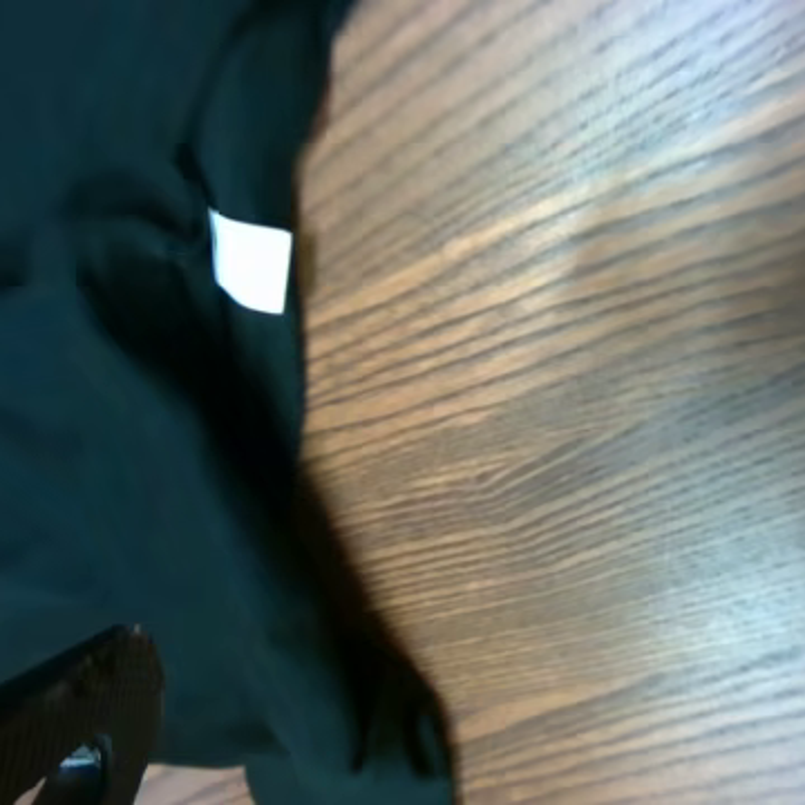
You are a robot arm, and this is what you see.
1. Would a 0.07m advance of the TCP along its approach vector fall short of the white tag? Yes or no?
yes
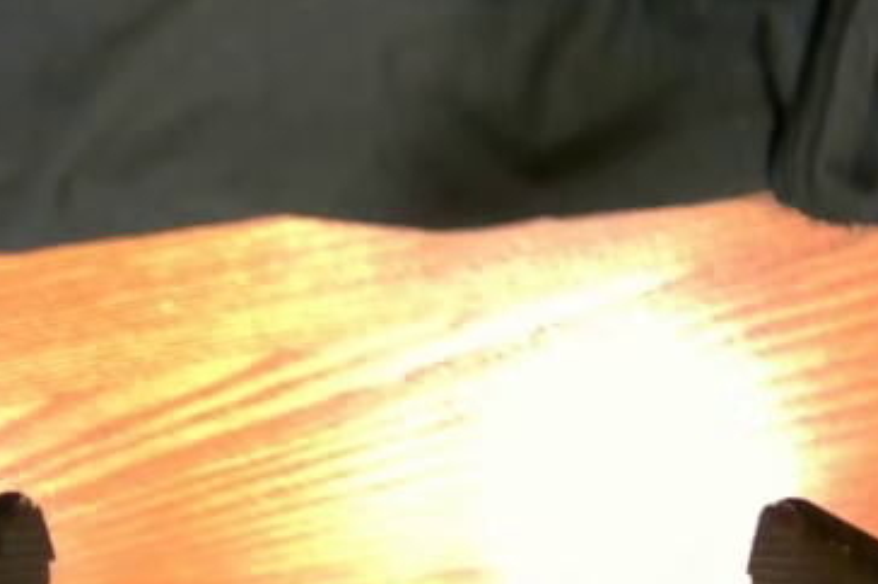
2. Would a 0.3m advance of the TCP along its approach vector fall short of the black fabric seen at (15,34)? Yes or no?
no
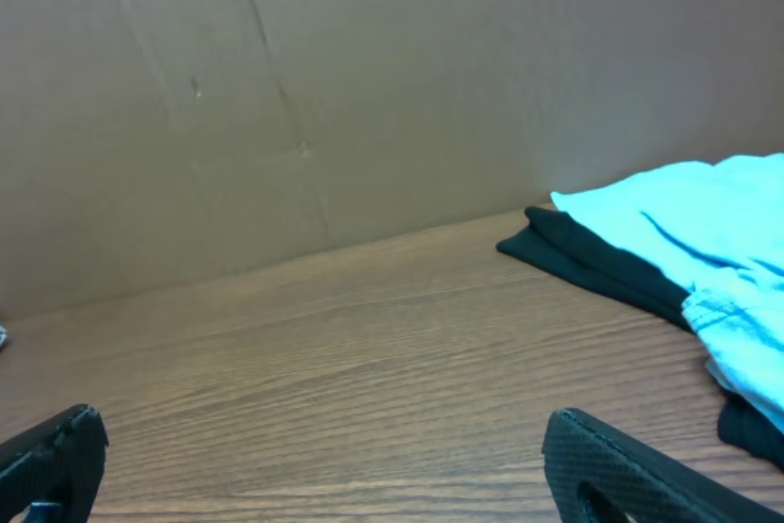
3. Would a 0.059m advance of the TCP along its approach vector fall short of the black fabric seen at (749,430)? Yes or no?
yes
